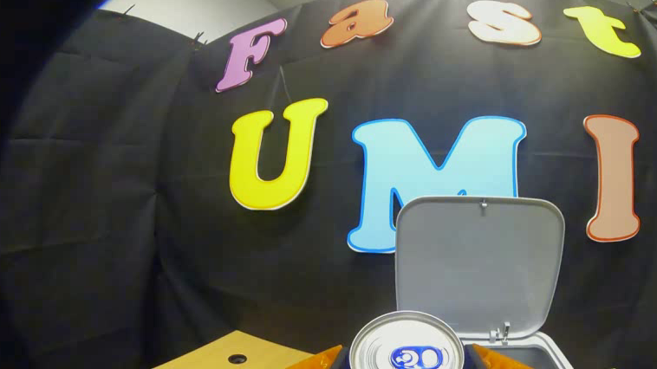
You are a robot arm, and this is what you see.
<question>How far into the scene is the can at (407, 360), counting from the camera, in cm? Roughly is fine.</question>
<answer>~10 cm</answer>
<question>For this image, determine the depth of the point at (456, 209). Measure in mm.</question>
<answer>~264 mm</answer>
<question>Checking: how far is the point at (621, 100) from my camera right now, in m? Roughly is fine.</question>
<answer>~0.33 m</answer>
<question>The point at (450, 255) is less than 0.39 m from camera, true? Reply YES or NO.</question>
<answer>YES</answer>
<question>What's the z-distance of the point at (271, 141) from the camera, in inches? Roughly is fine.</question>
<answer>~28 in</answer>
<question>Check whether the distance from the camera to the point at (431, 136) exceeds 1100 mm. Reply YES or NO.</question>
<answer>NO</answer>
